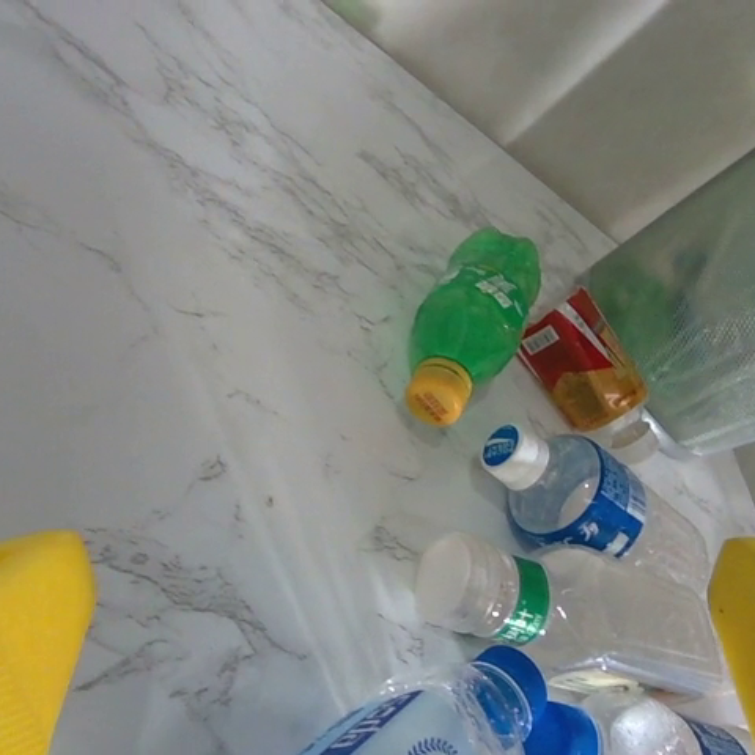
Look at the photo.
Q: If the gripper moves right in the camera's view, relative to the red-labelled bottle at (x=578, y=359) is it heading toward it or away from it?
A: toward it
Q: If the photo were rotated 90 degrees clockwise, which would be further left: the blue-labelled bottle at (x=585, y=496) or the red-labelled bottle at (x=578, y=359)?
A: the blue-labelled bottle
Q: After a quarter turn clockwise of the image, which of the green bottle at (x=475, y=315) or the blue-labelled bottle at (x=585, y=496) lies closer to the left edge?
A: the blue-labelled bottle
